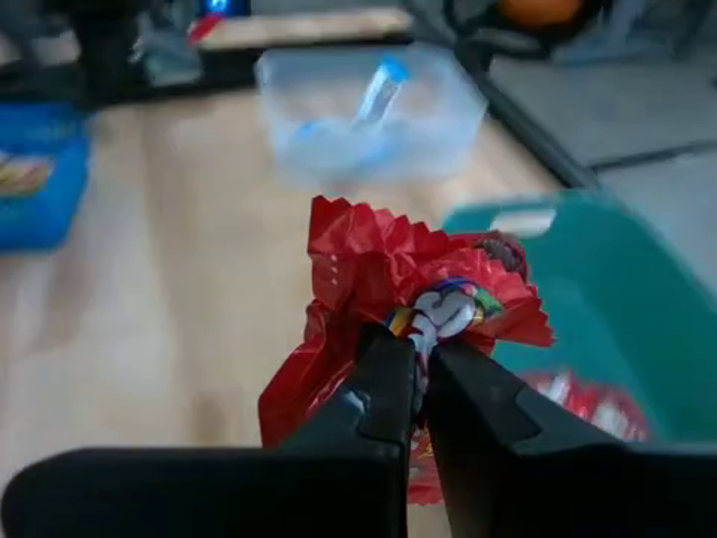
Euclidean the spot at pixel x=299, y=401–the spot at pixel x=36, y=416 (cm) = 24
estimated depth of the spot at pixel x=312, y=366 (cm) = 12
the red candy packet located at x=405, y=292 distance from viewpoint (cm) = 11
